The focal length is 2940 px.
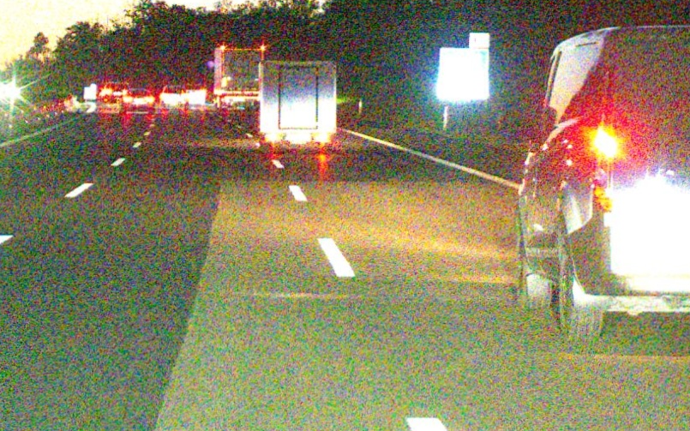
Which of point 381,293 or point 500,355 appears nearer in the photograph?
point 500,355

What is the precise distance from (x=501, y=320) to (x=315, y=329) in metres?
1.62

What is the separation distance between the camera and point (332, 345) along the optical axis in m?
18.3

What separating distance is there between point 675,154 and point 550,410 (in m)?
2.14

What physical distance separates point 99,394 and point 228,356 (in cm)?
231

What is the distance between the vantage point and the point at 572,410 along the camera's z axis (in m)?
14.7

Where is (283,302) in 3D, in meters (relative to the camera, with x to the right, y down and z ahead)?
(-0.46, 0.65, 21.92)

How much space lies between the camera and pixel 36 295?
22.6m

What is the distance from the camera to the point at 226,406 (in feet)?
48.2

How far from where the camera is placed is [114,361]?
678 inches

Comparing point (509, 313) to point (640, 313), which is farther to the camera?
point (509, 313)

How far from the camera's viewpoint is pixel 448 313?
21.1 m

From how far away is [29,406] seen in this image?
14355 mm

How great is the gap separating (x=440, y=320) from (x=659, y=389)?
4.91 meters

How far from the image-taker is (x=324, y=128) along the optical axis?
72.6 meters

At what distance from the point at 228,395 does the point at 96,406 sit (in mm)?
903

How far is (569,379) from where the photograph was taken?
16333 millimetres

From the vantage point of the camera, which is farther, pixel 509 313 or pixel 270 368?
pixel 509 313

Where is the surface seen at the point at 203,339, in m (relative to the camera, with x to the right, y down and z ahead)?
(-0.90, 0.78, 18.66)

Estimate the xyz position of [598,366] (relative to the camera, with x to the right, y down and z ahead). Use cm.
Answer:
(146, 86, 1703)

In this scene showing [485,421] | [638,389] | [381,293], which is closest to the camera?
[485,421]

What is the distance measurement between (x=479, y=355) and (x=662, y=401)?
260 centimetres

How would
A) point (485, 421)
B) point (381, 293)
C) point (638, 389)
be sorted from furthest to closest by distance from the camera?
point (381, 293), point (638, 389), point (485, 421)
